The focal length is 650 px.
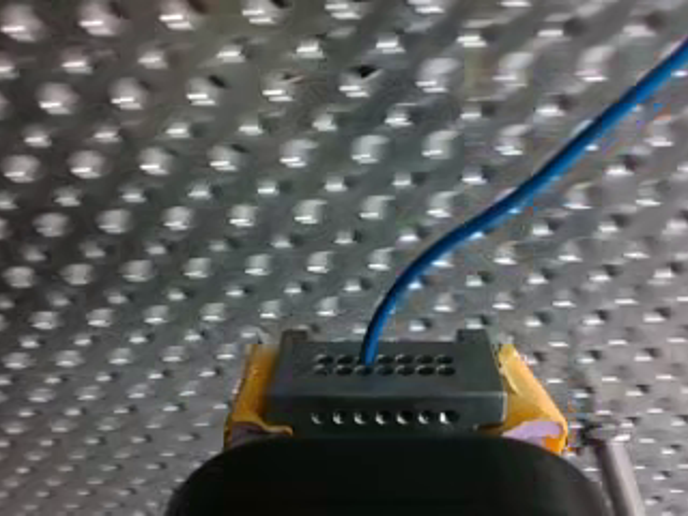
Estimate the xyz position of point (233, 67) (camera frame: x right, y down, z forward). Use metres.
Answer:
(-0.028, -0.048, 0.167)

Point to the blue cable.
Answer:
(517, 194)

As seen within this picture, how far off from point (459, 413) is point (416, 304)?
0.110 meters

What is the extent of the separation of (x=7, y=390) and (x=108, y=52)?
154 mm

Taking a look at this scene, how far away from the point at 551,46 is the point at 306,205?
8.0cm

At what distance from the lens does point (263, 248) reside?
0.206 metres

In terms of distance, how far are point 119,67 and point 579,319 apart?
162 mm

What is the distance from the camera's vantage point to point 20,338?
0.238m

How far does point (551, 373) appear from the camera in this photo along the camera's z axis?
237 mm

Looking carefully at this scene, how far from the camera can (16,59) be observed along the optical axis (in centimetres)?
17.0

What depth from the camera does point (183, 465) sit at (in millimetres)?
286

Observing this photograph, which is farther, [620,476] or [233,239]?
[620,476]

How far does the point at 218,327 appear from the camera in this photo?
229 mm

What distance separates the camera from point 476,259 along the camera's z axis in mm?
204

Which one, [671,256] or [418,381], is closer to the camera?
[418,381]

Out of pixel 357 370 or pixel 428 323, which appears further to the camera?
pixel 428 323

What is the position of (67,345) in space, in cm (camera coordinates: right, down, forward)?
(-10.0, 3.2, 23.9)

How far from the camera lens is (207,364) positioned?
0.243 metres
